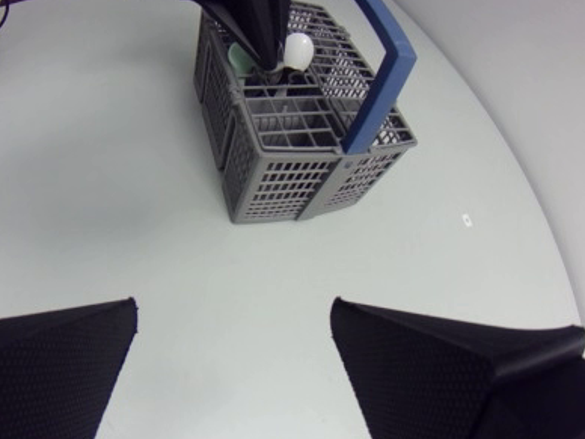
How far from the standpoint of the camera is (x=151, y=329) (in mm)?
258

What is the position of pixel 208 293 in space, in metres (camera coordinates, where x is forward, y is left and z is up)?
(0.288, 0.072, -0.065)

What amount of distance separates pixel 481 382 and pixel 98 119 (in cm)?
39.9

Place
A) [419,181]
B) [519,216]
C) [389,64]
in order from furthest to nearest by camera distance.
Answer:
[519,216]
[419,181]
[389,64]

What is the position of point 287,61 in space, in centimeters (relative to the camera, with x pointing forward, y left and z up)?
(25.3, 0.1, 12.6)

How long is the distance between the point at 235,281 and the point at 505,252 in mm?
400

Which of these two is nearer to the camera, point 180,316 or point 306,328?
point 180,316

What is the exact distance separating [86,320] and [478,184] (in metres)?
0.550

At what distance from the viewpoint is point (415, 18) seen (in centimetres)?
72.2

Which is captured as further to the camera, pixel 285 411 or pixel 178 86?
pixel 178 86

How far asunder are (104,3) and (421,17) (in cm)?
70.8

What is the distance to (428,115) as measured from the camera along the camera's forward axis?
0.522 m

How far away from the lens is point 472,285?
39.2cm

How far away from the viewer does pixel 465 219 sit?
17.30 inches

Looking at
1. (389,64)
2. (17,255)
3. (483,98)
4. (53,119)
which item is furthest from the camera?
(483,98)

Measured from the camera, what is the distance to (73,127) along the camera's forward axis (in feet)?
1.029

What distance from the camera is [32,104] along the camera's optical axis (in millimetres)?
308

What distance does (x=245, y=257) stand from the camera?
1.032ft

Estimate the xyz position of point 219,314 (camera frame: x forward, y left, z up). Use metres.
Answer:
(0.283, 0.062, -0.082)

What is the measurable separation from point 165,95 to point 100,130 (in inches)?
3.57

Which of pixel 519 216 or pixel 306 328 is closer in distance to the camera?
pixel 306 328

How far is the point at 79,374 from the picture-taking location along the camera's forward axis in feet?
0.198

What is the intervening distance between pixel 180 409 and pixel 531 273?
0.525 m
